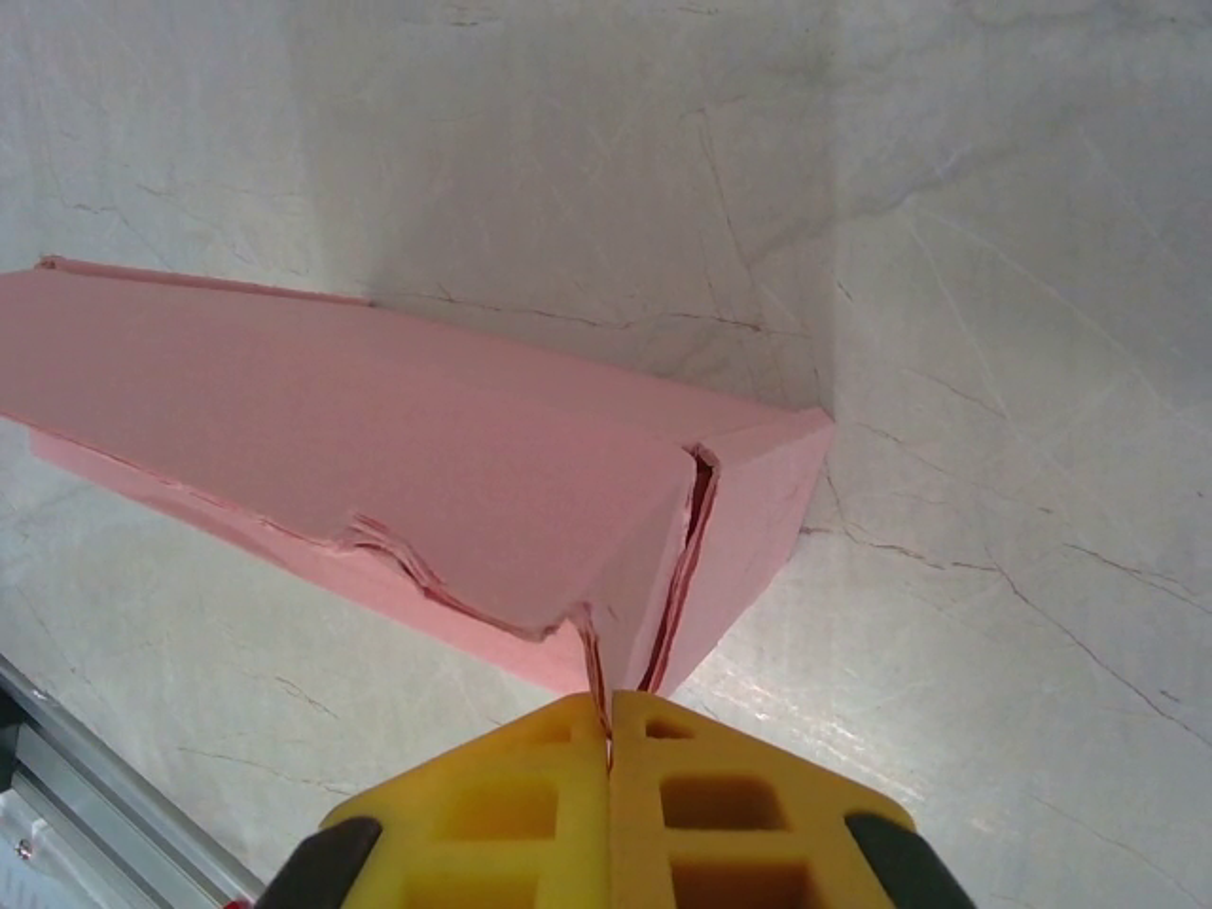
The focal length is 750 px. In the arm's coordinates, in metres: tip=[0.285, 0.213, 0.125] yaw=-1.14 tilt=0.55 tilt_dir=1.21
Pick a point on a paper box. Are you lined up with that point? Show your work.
Paper box: at (561, 516)
Spot straight below the gripper: (768, 564)
Gap right in the picture ≈ -0.003 m
Gap up in the picture ≈ 0.029 m
Picture right, in the arm's axes = (cos(yaw), sin(yaw)) = (cos(-1.14), sin(-1.14)) = (0.418, -0.909)
Picture up, in the arm's axes = (-sin(yaw), cos(yaw)) = (0.909, 0.418)
Move = gap right * picture right + gap up * picture up = -0.003 * (0.418, -0.909) + 0.029 * (0.909, 0.418) = (0.025, 0.015) m
Target = tip + move = (0.285, 0.213) + (0.025, 0.015) = (0.310, 0.228) m
Distance to move = sqrt(0.025^2 + 0.015^2) = 0.029 m
Lined up (within 0.02 m)? 0.029 >= 0.02, so no
